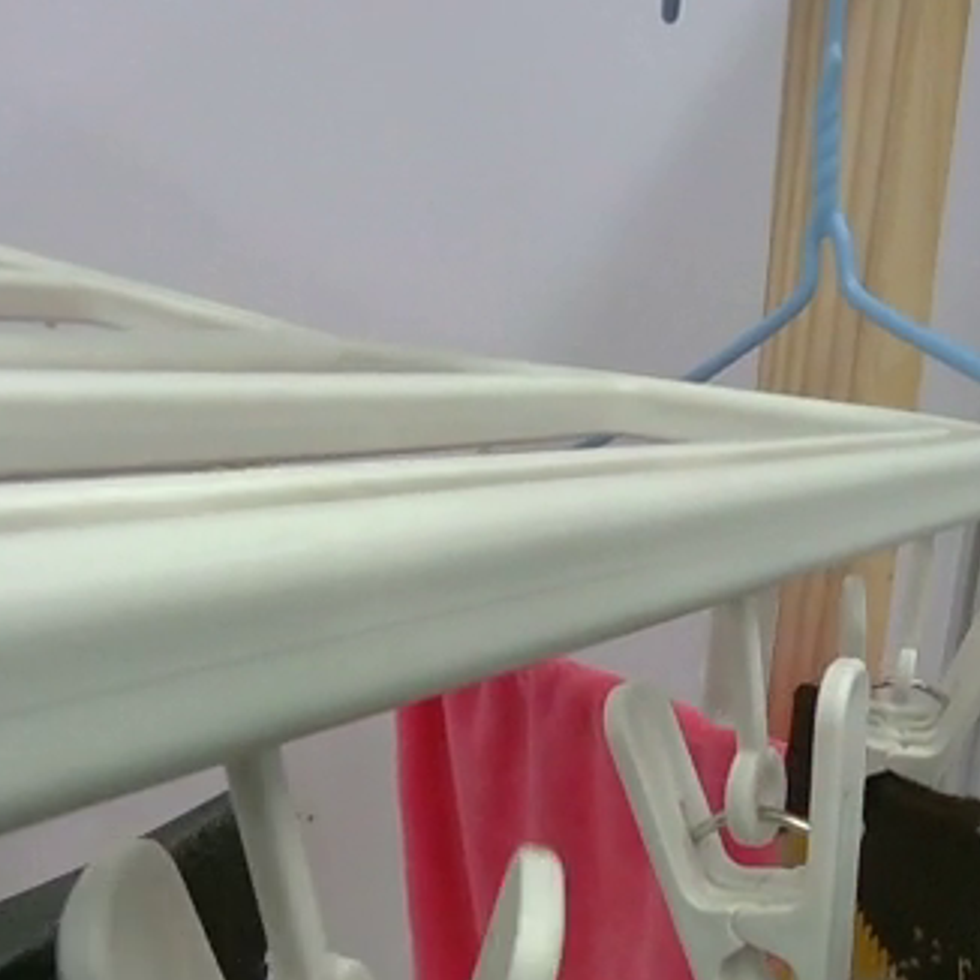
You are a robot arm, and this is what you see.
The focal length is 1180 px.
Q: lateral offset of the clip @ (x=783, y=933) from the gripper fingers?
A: 19mm right
